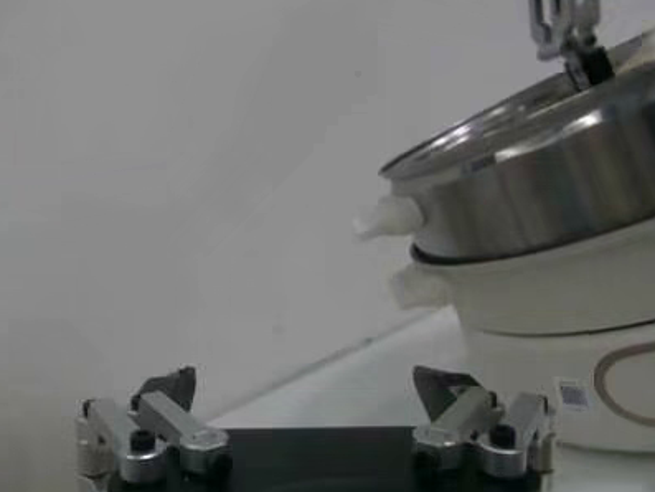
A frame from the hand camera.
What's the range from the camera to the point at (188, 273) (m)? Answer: The point at (188, 273) sits about 0.702 m away.
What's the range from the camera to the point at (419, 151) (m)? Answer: The point at (419, 151) sits about 0.504 m away.
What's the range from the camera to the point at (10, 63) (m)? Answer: The point at (10, 63) sits about 0.640 m away.
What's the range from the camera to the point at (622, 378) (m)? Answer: The point at (622, 378) sits about 0.318 m away.
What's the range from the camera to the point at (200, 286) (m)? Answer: The point at (200, 286) sits about 0.706 m away.
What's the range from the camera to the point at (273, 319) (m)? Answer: The point at (273, 319) sits about 0.723 m away.
